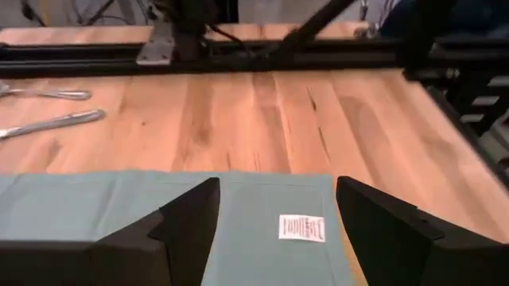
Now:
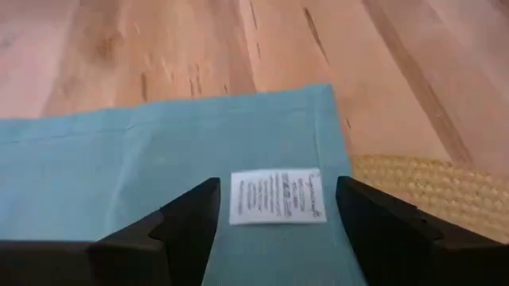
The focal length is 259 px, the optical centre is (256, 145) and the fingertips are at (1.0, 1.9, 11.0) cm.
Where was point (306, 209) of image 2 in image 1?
[316, 235]
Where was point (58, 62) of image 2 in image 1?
[176, 138]
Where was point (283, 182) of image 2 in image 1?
[305, 221]
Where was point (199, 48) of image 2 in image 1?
[258, 142]
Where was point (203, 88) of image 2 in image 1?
[262, 167]
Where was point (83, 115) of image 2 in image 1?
[194, 173]
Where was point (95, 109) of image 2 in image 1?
[201, 170]
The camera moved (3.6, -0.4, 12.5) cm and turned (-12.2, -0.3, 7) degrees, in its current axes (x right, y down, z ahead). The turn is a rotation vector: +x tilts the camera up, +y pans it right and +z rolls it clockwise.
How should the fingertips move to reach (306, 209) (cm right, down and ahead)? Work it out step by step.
Same point in image 1: (316, 235)
Lens distortion: small
With the camera's turn undone = (316, 235) rotated by (12.2, 0.3, -7) degrees = (321, 169)
Disparity in y = 169 - 209 = -40 px
Pixels from centre = 169 - 145 = 24 px
Depth = (focal length * move down - pixels from centre * move ahead) / disparity = (259 * (-0.4) - 24 * 12.5) / (-40) = (-103.6 - 300) / (-40) = -403.6 / (-40) = 10.1 cm
Right of the camera = (x - centre x) * depth / focal length = (306 - 256) * 10.1 / 259 = 1.9 cm
Down from the camera = (y - centre y) * depth / focal length = (209 - 145) * 10.1 / 259 = 2.5 cm
Offset = (right, down, depth) - fingertips = (1.9, 2.5, 10.1) - (1.0, 1.9, 11.0) = (0.9, 0.6, -0.9) cm
Between the fingers? yes
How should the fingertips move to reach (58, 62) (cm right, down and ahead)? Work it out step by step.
Same point in image 1: (176, 138)
Lens distortion: small
With the camera's turn undone = (176, 138) rotated by (12.2, 0.3, -7) degrees = (172, 92)
Disparity in x = 172 - 58 = 114 px
Pixels from centre = 172 - 256 = -84 px
Depth = (focal length * move right - pixels from centre * move ahead) / disparity = (259 * 3.6 - (-84) * 12.5) / 114 = (932.4 - (-1050)) / 114 = 1982.4 / 114 = 17.4 cm
Right of the camera ≈ -13.6 cm
Down from the camera ≈ -5.7 cm
Offset = (right, down, depth) - fingertips = (-13.6, -5.7, 17.4) - (1.0, 1.9, 11.0) = (-14.6, -7.6, 6.4) cm
Between the fingers? no
